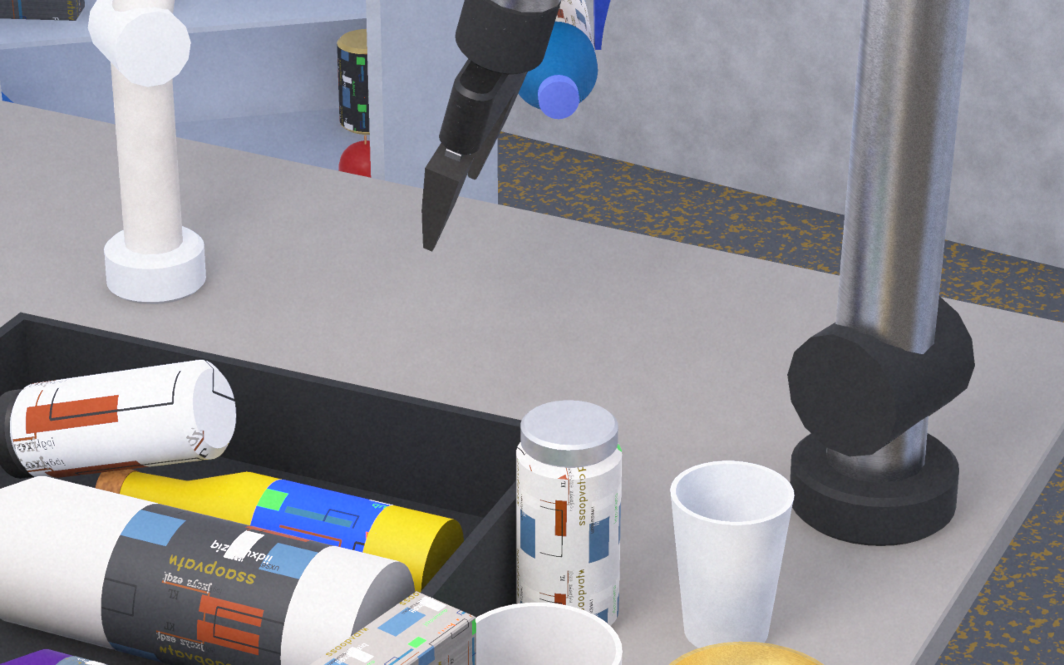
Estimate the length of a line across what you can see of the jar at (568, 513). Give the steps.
Real size ≈ 6.0 cm
Opposite edges: (516, 513), (620, 513)
Size in the image = 620 - 516 = 104 px
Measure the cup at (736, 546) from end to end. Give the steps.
Real size ≈ 10.5 cm
Opposite edges: (729, 462), (745, 640)
Size in the image = √((745 - 729)² + (640 - 462)²) = 179 px
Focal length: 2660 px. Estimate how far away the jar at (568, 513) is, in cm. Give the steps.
Depth = focal length · real size / size in the image = 2660 · 6.0 / 104 = 153.5 cm
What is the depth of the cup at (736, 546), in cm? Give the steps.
Depth = focal length · real size / size in the image = 2660 · 10.5 / 179 = 156.0 cm
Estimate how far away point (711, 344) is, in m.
1.902
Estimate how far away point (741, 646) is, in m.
1.512
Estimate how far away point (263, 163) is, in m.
2.181
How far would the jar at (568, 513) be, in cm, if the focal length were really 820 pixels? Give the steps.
Depth = focal length · real size / size in the image = 820 · 6.0 / 104 = 47.3 cm
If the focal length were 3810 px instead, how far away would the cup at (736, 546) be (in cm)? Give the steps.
Depth = focal length · real size / size in the image = 3810 · 10.5 / 179 = 223.5 cm
